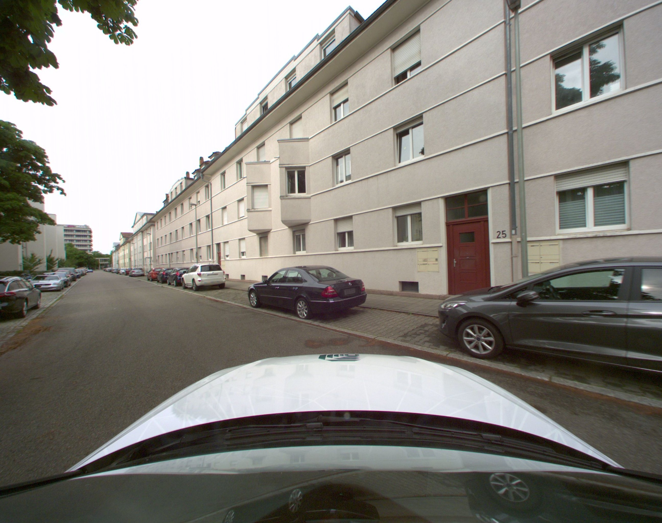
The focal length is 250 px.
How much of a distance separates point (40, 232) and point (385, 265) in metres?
34.0

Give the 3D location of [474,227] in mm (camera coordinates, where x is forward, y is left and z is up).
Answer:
(7677, -4309, 991)

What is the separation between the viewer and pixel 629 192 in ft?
17.7

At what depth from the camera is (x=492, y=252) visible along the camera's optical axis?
7183 millimetres

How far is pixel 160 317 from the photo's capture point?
7.86 metres

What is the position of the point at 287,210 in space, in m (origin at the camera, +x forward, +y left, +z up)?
(13.04, 2.54, 2.55)

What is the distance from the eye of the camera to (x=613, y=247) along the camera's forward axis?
18.2ft

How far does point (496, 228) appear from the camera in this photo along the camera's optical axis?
7.11 metres

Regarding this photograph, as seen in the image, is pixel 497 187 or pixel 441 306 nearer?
pixel 441 306

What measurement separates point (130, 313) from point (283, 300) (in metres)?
5.68

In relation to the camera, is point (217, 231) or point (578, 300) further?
point (217, 231)

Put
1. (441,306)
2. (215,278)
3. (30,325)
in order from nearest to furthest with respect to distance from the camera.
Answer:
(441,306) → (30,325) → (215,278)

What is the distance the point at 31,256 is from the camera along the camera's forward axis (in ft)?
158

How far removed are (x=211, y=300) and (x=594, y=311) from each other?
40.7 feet

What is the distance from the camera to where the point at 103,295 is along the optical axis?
15455 mm

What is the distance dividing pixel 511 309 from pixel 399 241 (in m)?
6.74

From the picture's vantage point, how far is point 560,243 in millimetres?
6169

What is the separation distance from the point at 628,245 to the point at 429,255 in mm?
4433

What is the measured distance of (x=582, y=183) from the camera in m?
6.00

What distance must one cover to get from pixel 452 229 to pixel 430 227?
707 mm

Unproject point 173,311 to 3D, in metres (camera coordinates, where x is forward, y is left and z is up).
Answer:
(8.87, 5.82, -1.80)

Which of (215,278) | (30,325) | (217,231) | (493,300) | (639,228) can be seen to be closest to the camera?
(493,300)

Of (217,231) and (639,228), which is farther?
(217,231)
